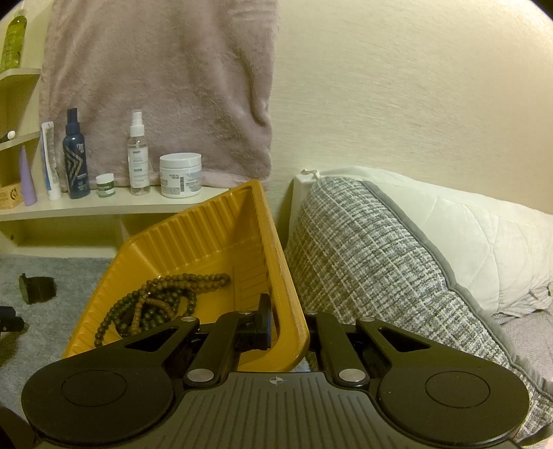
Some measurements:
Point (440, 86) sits 15.8 inches from the camera.
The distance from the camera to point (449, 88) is 15.9 inches.
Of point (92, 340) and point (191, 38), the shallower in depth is point (92, 340).
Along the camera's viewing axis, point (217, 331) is 3.1 inches out.
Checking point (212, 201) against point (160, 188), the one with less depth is point (212, 201).
